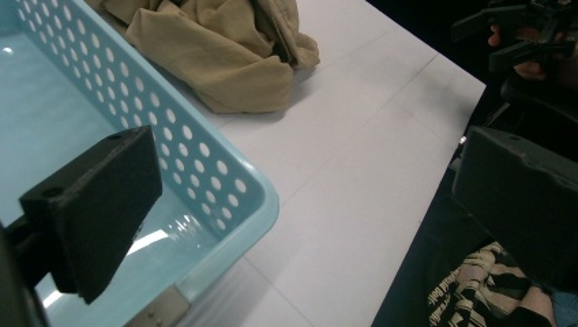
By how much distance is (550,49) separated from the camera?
31.7cm

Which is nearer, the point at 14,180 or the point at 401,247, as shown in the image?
the point at 14,180

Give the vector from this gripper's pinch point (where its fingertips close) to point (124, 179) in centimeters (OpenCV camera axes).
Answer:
(-4.4, 0.8, -3.7)

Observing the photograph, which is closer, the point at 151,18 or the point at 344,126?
the point at 151,18

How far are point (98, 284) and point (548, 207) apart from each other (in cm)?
9.6

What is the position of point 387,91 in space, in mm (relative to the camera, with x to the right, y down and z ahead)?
(139, -101, 415)

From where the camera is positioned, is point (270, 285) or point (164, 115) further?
point (270, 285)

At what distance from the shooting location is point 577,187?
57 millimetres

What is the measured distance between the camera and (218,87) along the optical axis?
9.89 inches

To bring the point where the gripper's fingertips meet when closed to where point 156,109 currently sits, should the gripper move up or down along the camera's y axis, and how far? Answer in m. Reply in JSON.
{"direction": "up", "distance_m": 0.028}

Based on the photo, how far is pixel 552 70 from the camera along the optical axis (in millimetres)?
380

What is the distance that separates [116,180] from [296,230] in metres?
0.181

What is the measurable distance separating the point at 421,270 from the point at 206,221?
0.204m

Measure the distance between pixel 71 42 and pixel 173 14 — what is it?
0.074 meters

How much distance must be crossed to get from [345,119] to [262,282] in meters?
0.211

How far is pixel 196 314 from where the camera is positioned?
17.7cm

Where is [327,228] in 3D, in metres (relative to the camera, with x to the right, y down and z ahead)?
(0.032, 0.054, 0.247)

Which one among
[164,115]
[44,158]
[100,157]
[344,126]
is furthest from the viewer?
[344,126]

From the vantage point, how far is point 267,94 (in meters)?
0.274

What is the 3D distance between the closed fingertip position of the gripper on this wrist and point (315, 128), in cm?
21.1

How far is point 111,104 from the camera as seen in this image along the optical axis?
0.695ft

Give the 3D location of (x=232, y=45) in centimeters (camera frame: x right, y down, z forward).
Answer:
(-4.8, -10.0, 24.9)

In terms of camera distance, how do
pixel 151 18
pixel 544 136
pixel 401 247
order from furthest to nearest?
pixel 544 136 → pixel 401 247 → pixel 151 18

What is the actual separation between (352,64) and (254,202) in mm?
329

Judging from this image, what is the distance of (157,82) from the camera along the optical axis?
0.166 metres

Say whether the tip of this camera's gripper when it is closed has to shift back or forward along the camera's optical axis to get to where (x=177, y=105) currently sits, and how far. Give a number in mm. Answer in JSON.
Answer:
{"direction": "forward", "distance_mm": 56}

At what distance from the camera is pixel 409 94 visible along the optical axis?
0.432m
